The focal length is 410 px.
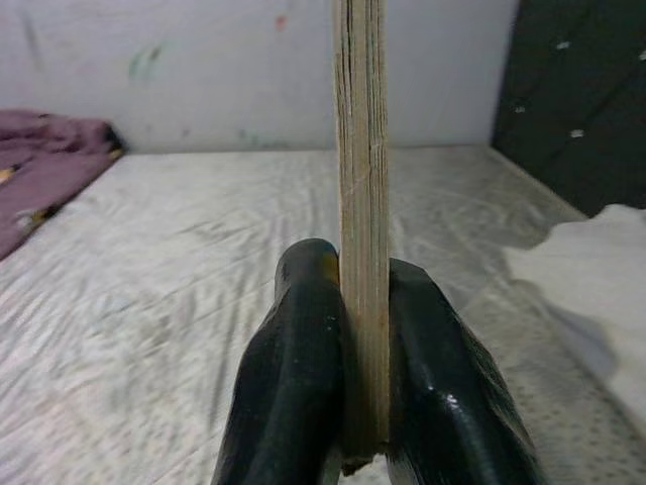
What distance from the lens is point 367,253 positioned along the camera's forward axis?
0.232 feet

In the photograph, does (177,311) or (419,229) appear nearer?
(177,311)

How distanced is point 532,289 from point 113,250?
31.57 inches

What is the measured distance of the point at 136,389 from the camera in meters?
0.547

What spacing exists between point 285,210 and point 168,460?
62.3 cm

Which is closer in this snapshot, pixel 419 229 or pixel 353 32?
pixel 353 32

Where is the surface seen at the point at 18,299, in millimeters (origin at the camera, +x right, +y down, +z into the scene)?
(-535, 104, 714)

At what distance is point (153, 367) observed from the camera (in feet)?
1.899

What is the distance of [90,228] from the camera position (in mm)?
926

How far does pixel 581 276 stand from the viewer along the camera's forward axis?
1.956ft

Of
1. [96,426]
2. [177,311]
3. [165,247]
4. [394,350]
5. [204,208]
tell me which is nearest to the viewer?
[394,350]

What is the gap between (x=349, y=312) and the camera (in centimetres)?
7.1

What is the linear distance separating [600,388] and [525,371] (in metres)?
0.094

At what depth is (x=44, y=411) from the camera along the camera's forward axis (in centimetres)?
52.1

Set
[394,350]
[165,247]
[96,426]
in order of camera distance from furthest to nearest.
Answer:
[165,247] → [96,426] → [394,350]

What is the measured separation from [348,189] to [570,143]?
1111 millimetres

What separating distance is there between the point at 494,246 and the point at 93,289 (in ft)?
2.574

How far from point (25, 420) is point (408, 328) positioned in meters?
0.626

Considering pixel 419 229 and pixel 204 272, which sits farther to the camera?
pixel 419 229

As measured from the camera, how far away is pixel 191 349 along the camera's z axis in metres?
0.608

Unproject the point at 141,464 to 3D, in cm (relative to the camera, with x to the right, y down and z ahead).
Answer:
(-20.6, 25.2, 45.8)

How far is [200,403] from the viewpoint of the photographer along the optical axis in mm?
526

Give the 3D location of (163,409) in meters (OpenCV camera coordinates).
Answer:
(-0.206, 0.215, 0.518)
